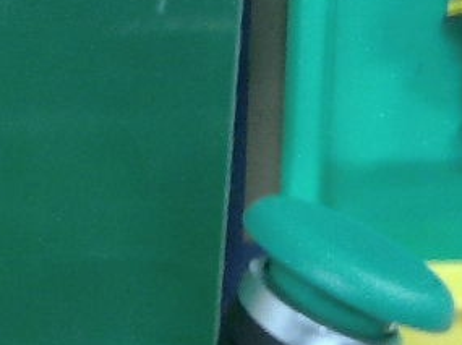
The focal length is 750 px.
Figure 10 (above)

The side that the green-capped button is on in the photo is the right.
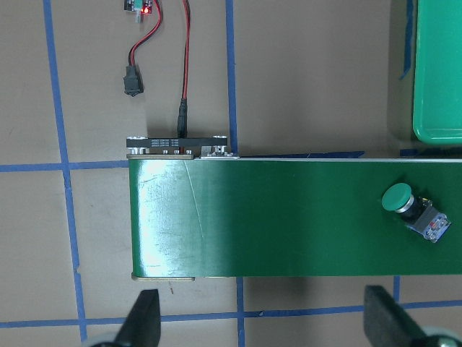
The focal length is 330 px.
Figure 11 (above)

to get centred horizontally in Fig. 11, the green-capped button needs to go left.
